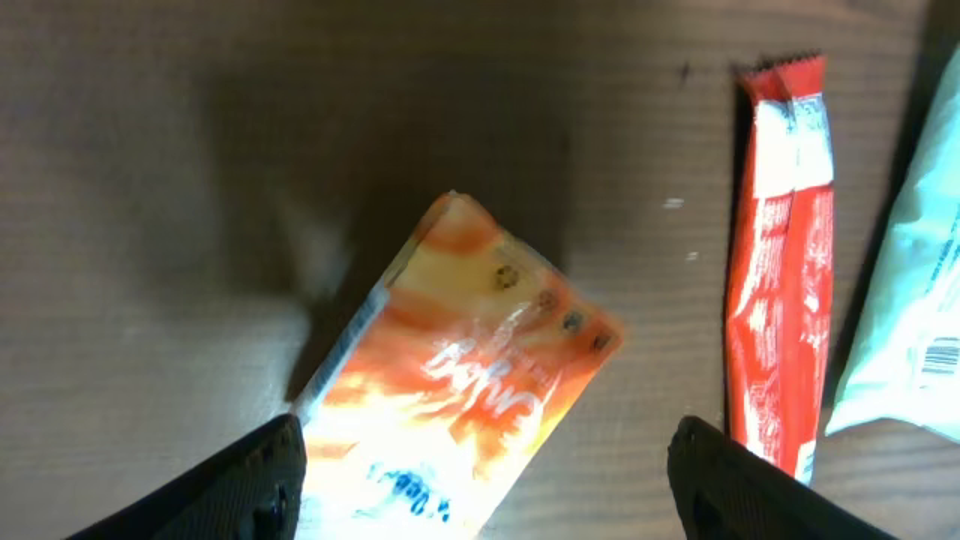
(1) Is the pale green packet at (902, 374) located at the right of the gripper, in this picture?
Solution: yes
(2) Suppose you drive the end effector forward by 11 centimeters. Would you still come up short of the pale green packet at (902, 374)?
Solution: no
